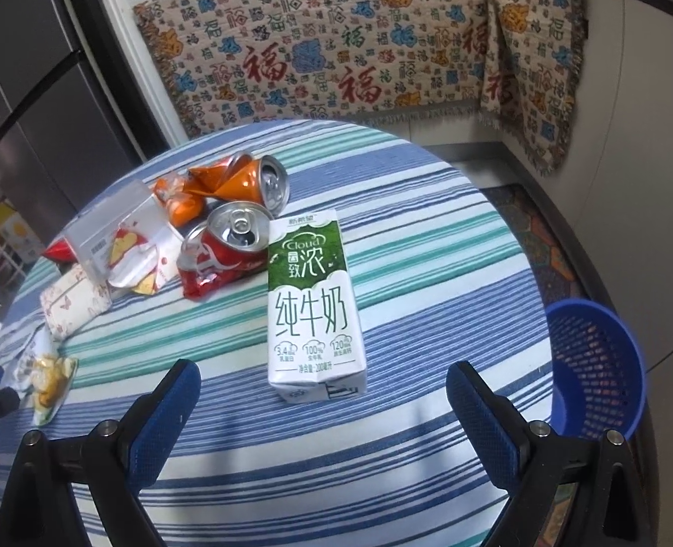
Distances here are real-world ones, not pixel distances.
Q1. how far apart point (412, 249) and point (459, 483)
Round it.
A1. 17 centimetres.

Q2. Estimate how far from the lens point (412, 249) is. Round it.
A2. 23 centimetres.

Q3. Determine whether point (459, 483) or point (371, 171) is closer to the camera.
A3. Point (459, 483).

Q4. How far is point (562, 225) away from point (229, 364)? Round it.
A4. 91 centimetres.

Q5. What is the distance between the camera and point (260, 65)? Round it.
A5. 69 centimetres.

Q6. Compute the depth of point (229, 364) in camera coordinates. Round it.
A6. 19 centimetres.

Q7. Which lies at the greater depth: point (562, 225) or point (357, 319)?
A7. Point (562, 225).

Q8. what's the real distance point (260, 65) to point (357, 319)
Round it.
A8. 83 centimetres.

